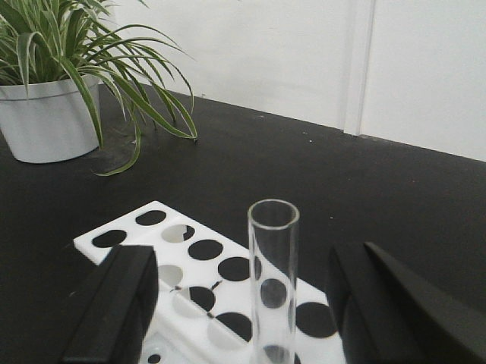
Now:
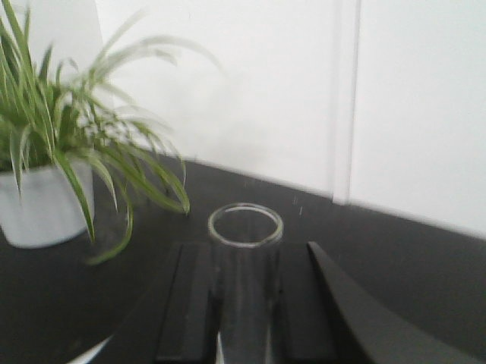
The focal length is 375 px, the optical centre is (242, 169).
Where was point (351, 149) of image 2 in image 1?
[367, 75]
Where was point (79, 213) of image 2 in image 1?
[87, 130]
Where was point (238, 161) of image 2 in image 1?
[248, 94]
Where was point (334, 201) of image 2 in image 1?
[345, 131]
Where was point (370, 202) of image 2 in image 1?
[383, 132]
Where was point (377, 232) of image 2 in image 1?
[389, 158]
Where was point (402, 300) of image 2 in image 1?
[413, 214]
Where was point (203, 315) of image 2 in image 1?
on the gripper
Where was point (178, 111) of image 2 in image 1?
[186, 42]
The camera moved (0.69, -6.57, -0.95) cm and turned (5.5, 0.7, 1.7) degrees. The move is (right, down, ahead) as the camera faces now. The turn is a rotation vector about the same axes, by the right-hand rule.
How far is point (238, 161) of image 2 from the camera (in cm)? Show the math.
Same point in image 1: (248, 94)
Lens distortion: small
With the camera's turn undone = (248, 94) rotated by (-5.5, -0.7, -1.7) degrees = (242, 131)
Parallax in y = 131 - 161 = -30 px
Pixels from centre = 131 - 169 = -38 px
Depth = (focal length * move down - pixels from centre * move ahead) / parallax = (375 * (-6.57) - (-38) * (-0.95)) / (-30) = (-2463.75 - 36.1) / (-30) = -2499.85 / (-30) = 83.3 cm
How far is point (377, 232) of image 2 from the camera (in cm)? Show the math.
Same point in image 1: (389, 158)
Lens distortion: small
With the camera's turn undone = (389, 158) rotated by (-5.5, -0.7, -1.7) degrees = (384, 190)
Parallax in y = 190 - 232 = -42 px
Pixels from centre = 190 - 169 = 21 px
Depth = (focal length * move down - pixels from centre * move ahead) / parallax = (375 * (-6.57) - 21 * (-0.95)) / (-42) = (-2463.75 - (-19.95)) / (-42) = -2443.8 / (-42) = 58.2 cm
